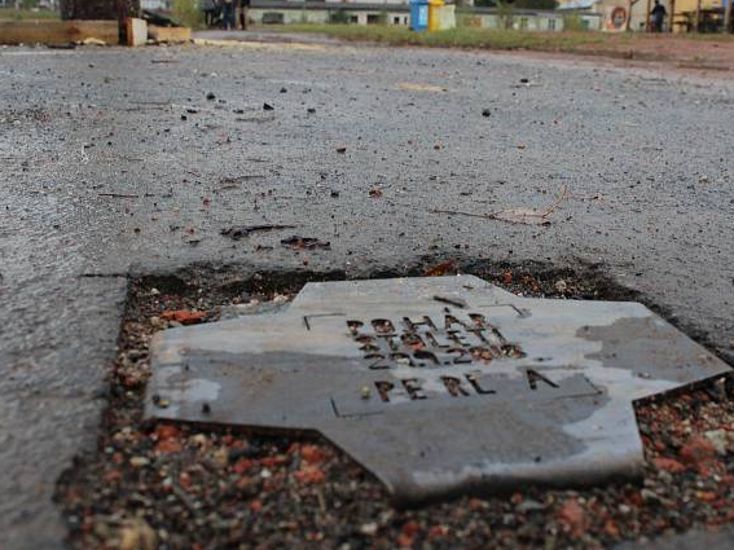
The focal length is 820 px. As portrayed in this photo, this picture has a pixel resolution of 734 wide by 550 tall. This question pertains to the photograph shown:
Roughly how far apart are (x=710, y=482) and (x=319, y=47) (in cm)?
1312

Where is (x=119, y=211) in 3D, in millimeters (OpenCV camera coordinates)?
(-819, -211, 2766)

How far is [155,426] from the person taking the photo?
1422 millimetres

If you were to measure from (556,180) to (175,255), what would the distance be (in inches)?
72.7

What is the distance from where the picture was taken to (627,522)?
1.20 metres

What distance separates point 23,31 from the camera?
10734mm

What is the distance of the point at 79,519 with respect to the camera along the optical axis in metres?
1.15

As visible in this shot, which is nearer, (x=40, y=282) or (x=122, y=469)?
(x=122, y=469)

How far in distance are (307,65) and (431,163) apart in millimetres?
5707

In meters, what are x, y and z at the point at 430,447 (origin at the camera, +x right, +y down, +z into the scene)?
(0.10, 0.28, 1.33)

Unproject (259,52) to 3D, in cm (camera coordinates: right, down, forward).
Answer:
(-145, -302, 1121)

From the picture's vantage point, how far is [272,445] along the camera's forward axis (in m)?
1.40

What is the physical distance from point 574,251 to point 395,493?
1.44 metres

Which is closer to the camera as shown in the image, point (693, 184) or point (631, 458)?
point (631, 458)

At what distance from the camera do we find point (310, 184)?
10.8ft

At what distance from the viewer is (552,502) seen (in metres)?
1.24

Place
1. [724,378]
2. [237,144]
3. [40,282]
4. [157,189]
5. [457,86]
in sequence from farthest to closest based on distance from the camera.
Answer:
1. [457,86]
2. [237,144]
3. [157,189]
4. [40,282]
5. [724,378]

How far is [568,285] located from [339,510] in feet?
4.05

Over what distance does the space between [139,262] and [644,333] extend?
1.32 meters

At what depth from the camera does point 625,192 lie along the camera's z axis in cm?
333

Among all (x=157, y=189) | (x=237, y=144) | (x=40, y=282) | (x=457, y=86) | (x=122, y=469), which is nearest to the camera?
(x=122, y=469)

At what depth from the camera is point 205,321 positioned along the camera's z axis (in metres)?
1.93

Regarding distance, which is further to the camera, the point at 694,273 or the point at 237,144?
the point at 237,144
